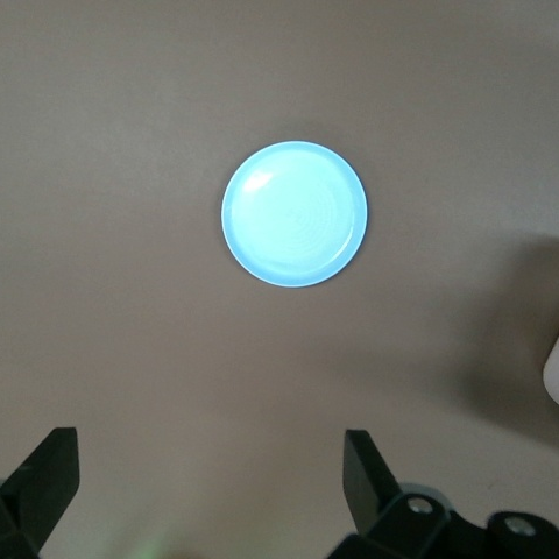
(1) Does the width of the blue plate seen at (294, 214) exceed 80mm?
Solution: yep
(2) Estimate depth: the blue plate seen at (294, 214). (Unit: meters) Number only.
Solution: 0.591
